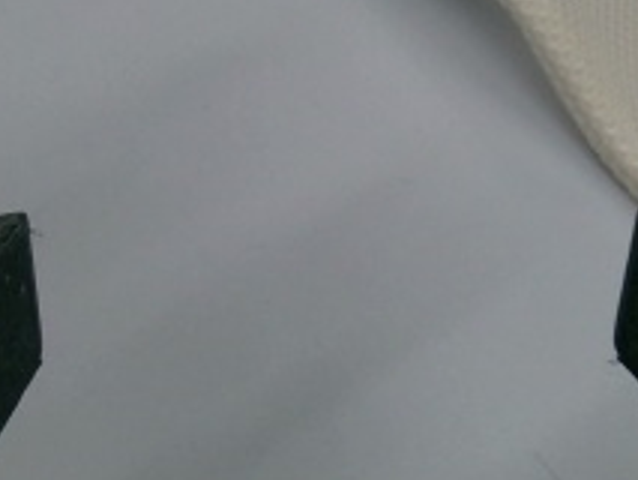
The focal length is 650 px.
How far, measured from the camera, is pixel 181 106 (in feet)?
0.686

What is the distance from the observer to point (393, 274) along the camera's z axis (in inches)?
7.37

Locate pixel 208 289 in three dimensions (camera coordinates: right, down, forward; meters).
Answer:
(-0.032, 0.014, 0.183)

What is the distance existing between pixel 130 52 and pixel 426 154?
10.7 cm

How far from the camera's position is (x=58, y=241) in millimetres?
187

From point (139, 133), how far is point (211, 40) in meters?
0.045

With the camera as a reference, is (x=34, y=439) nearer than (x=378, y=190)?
Yes

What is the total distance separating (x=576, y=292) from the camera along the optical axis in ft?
0.615

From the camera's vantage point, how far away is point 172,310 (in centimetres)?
18.0

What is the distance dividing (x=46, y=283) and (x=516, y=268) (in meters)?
0.134

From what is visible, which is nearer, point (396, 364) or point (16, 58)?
point (396, 364)

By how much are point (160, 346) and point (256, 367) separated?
0.088ft

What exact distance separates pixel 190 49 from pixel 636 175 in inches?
5.78

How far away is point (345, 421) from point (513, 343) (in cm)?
5.0

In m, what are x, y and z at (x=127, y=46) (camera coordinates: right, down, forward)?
(-0.068, -0.068, 0.219)

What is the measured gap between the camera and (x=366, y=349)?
17.8 cm

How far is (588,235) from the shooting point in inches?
7.69

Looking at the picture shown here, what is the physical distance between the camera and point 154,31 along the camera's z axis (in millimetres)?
223

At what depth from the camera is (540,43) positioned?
0.200 metres

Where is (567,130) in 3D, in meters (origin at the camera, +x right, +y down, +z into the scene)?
(0.077, -0.035, 0.210)

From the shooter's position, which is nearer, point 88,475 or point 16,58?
point 88,475
